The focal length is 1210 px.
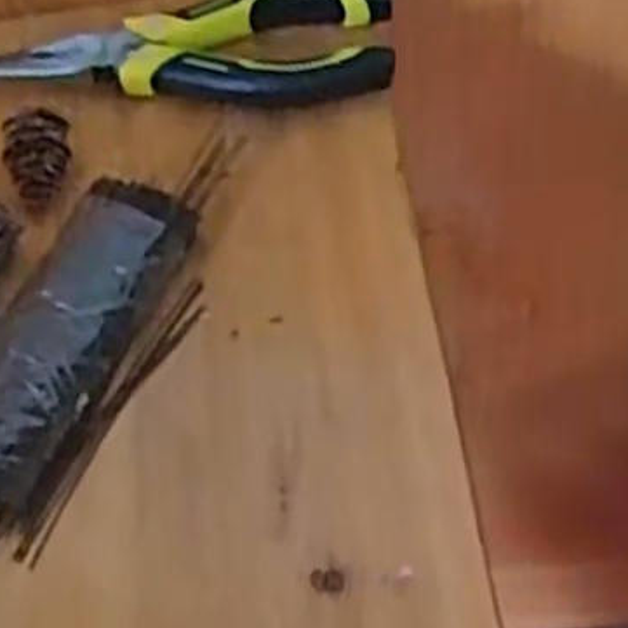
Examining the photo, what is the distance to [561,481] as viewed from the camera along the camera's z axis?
85.3 cm

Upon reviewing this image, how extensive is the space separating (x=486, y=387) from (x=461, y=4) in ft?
1.036

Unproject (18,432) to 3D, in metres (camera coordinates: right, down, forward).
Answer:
(-0.081, 0.032, 0.330)

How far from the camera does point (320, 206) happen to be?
1.283ft

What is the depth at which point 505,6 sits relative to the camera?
0.486 metres

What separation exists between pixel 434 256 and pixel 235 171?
0.264 meters

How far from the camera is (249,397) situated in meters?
0.356

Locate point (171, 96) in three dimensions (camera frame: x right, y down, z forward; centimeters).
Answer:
(-5.1, -7.7, 42.3)

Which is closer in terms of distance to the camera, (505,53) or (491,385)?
(505,53)

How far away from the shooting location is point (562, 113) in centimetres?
55.0

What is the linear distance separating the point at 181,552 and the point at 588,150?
0.330 metres

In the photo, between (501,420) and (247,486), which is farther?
(501,420)

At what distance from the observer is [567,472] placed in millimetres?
845

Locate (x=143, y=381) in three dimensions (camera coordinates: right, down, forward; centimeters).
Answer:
(-5.1, 2.0, 36.4)

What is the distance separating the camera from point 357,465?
0.338 meters

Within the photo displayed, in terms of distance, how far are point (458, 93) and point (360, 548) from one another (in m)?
0.270

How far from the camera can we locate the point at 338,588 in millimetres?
319

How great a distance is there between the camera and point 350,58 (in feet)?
1.346

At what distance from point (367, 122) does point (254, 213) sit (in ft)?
0.171

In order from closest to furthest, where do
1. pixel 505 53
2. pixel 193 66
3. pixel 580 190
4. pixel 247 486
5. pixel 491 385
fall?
pixel 247 486 → pixel 193 66 → pixel 505 53 → pixel 580 190 → pixel 491 385

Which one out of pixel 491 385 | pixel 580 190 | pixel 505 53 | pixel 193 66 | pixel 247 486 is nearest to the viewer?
pixel 247 486

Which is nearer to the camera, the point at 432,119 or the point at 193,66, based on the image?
the point at 193,66

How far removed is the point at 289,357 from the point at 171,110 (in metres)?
0.113
